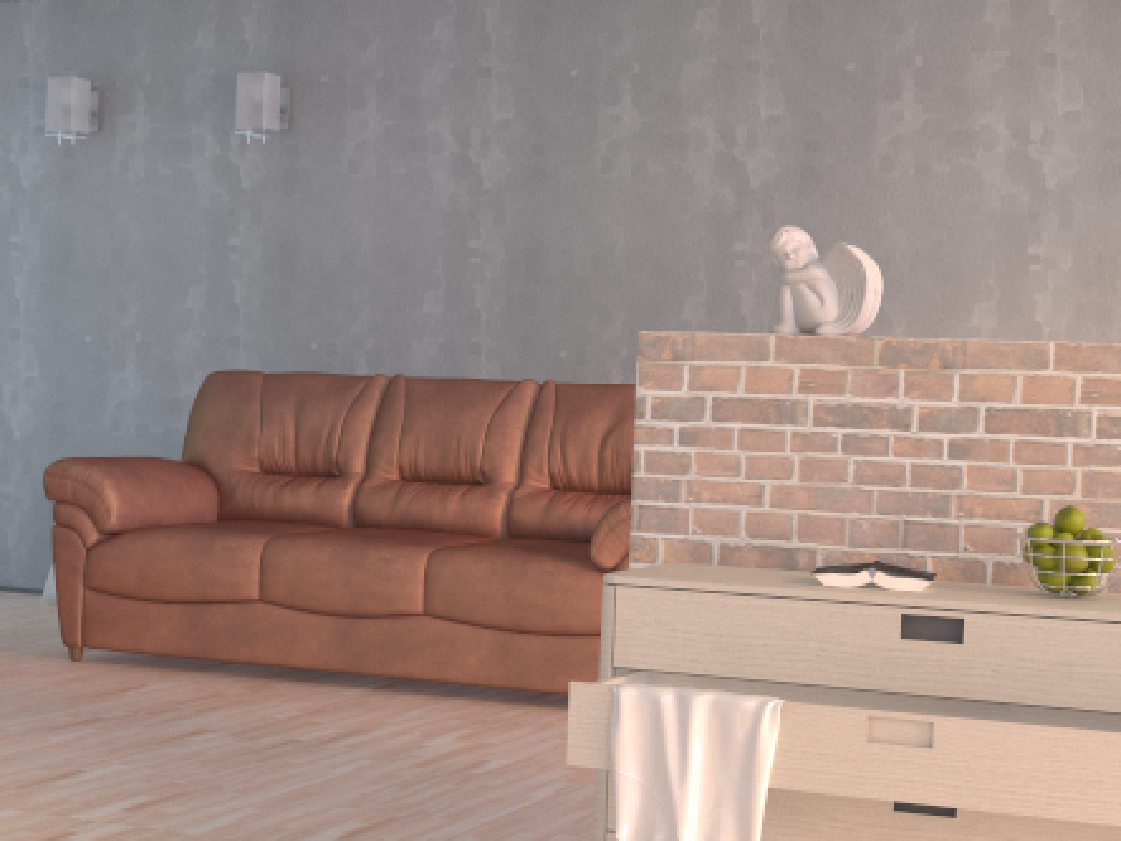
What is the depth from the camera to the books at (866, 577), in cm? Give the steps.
Edge pixels: (814, 571), (932, 578)
Physical span parallel to the image plane ≈ 20.7 cm
Apparent span = √((932 - 814)² + (578 - 571)²) = 118 px
Focal length ≈ 2240 px
Depth = focal length · physical span / apparent span = 2240 · 20.7 / 118 = 392.9 cm
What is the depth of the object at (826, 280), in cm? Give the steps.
Edge pixels: (780, 280), (882, 280)
Physical span parallel to the image plane ≈ 19.9 cm
Apparent span = 882 - 780 = 102 px
Depth = focal length · physical span / apparent span = 2240 · 19.9 / 102 = 437.0 cm
